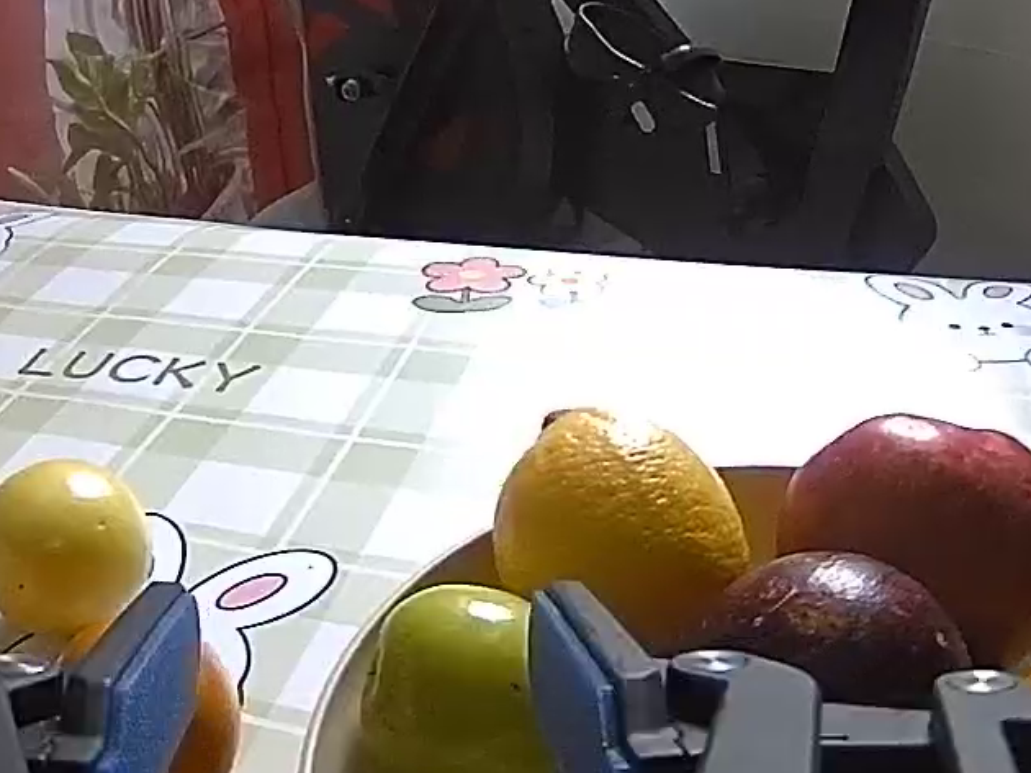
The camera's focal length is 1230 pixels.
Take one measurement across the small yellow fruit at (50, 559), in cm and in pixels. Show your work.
True span ~ 4.8 cm
Opposite edges: (0, 618), (120, 478)
Span in the image = sqrt((120 - 0)**2 + (618 - 478)**2) = 184 px
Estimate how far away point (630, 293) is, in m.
0.461
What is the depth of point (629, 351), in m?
0.419
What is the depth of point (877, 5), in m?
0.905
